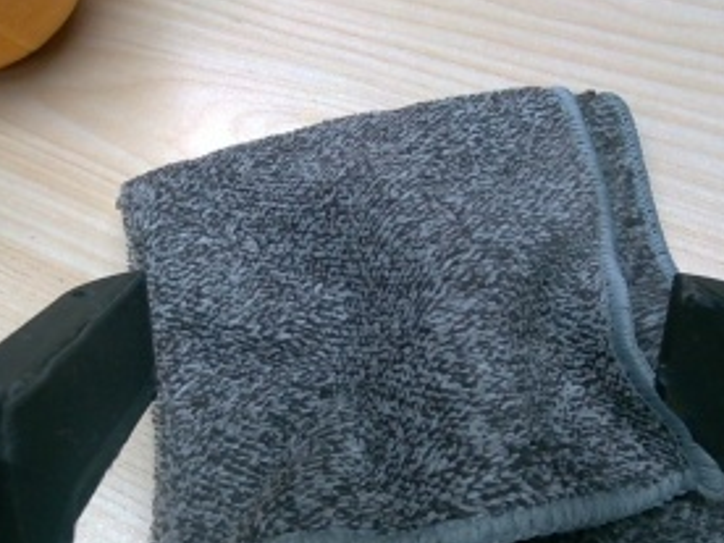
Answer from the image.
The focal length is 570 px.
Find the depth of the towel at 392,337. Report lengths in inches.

Around 4.5in.

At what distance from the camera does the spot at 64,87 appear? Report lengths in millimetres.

Roughly 203mm.

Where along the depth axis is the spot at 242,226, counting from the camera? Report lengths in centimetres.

Approximately 14.7cm.

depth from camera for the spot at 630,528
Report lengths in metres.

It's roughly 0.101m from the lens.

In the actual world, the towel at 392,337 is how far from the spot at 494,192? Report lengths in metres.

0.047m or so.

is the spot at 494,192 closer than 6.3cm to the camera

No

